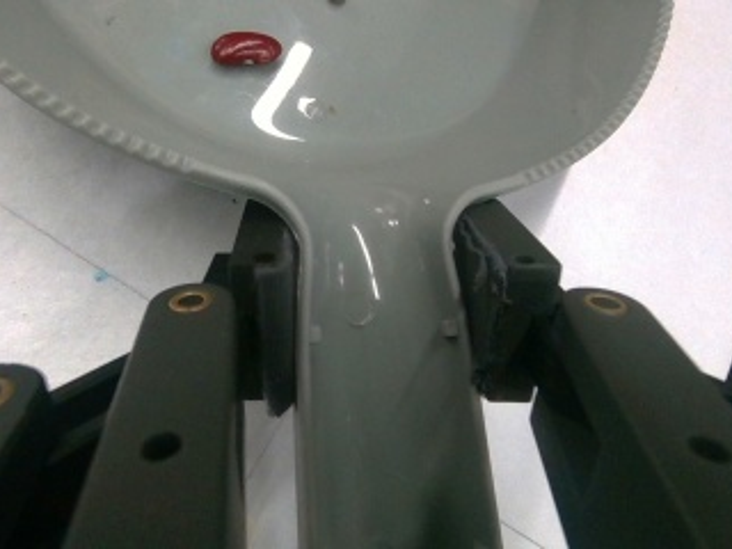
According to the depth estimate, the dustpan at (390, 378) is 8.0 cm from the camera.
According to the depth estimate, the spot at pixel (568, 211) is 14.3 cm from the camera.
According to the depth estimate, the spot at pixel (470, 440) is 7.7 cm from the camera.
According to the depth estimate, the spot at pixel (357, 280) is 8.6 cm from the camera.
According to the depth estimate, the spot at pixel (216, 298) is 6.9 cm from the camera.
